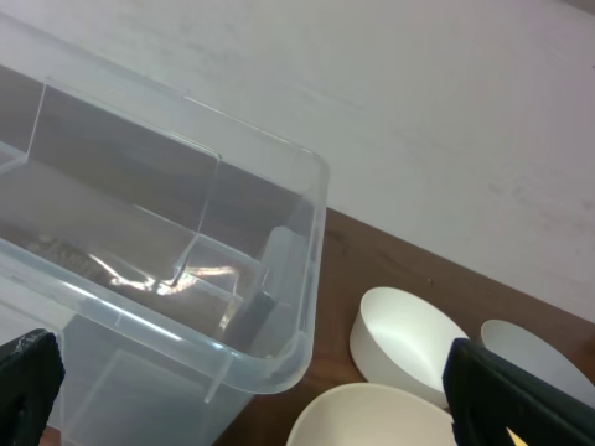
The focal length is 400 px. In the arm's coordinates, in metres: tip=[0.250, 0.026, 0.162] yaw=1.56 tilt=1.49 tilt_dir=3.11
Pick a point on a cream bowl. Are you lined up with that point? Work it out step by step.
Cream bowl: pixel (374, 419)
Spot straight below the gripper: below the image
Offset right in the image ~ 0.128 m
Offset up in the image ~ 0.098 m
Image right, in the arm's axes = (cos(yaw), sin(yaw)) = (cos(1.56), sin(1.56)) = (0.011, 1.000)
Image up, in the arm's axes = (-sin(yaw), cos(yaw)) = (-1.000, 0.011)
Move = offset right * image right + offset up * image up = 0.128 * (0.011, 1.000) + 0.098 * (-1.000, 0.011) = (-0.097, 0.129) m
New position = tip + move = (0.250, 0.026) + (-0.097, 0.129) = (0.153, 0.155) m
Distance to move = sqrt((-0.097)**2 + 0.129**2) = 0.161 m
Lined up (within 0.02 m)? 0.161 >= 0.02, so no
